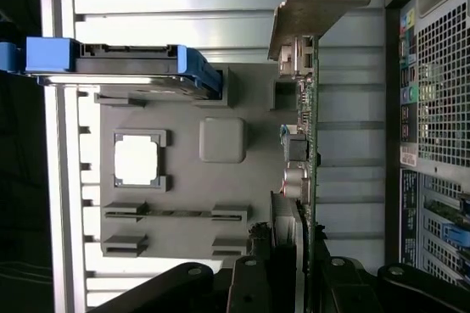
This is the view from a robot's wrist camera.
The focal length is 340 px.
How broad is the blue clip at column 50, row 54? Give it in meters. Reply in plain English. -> To grasp the blue clip at column 50, row 54, the gripper must open about 0.03 meters.
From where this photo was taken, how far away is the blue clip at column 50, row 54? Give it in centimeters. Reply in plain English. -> The blue clip at column 50, row 54 sits 19 centimeters from the camera.
